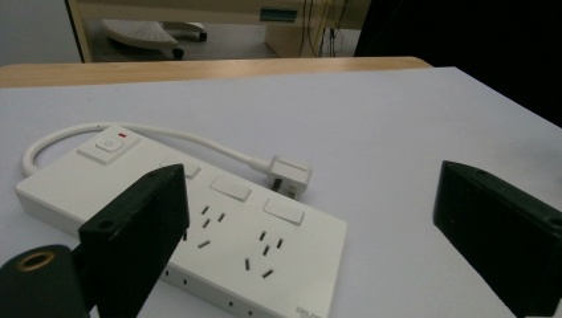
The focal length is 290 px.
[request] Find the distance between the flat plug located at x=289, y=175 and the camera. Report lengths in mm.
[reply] Estimated at 236 mm.
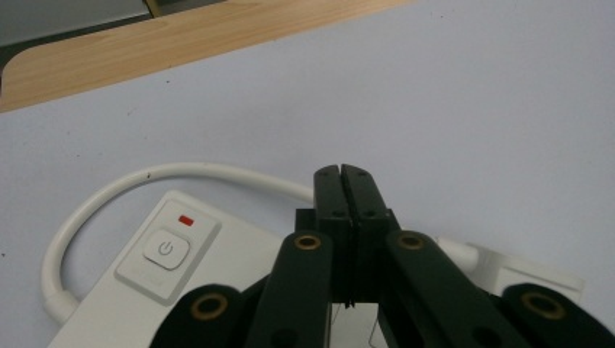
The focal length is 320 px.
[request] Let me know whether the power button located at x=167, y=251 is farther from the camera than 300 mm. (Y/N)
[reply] N
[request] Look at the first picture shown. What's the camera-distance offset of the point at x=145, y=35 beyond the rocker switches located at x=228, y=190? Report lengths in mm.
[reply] Just about 1398 mm.
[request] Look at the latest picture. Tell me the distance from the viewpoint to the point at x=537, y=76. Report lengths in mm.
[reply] Its depth is about 218 mm.
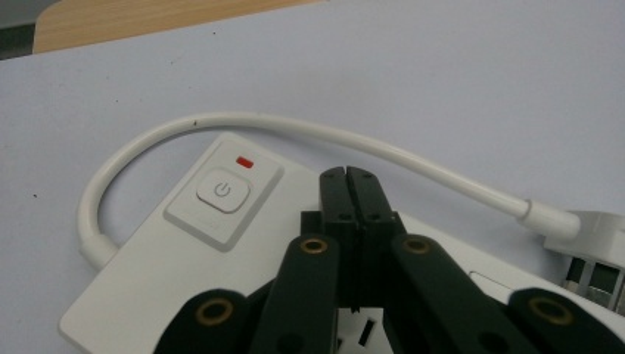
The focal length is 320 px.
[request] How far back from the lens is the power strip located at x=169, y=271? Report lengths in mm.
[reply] Somewhere near 103 mm.
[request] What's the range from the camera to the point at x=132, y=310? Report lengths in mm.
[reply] About 97 mm.
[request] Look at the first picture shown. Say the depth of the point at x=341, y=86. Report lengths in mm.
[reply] About 452 mm from the camera.
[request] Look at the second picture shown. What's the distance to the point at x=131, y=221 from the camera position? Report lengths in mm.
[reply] Depth: 164 mm.
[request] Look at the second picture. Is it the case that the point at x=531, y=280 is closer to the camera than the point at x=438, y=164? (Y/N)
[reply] Y
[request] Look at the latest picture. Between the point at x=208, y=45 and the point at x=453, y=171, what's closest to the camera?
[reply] Closer: the point at x=453, y=171
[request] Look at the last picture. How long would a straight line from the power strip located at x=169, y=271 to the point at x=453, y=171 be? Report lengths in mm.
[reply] Around 110 mm.
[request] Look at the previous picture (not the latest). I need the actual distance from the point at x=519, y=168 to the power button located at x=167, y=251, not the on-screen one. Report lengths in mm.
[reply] ~191 mm
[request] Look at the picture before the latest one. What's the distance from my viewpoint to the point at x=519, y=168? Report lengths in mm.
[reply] Around 181 mm.
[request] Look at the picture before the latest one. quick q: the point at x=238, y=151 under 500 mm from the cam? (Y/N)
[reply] Y
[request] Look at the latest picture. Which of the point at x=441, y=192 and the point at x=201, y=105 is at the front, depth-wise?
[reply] Pretty sure it's the point at x=441, y=192.
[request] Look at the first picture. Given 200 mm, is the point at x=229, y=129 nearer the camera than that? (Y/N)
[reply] N
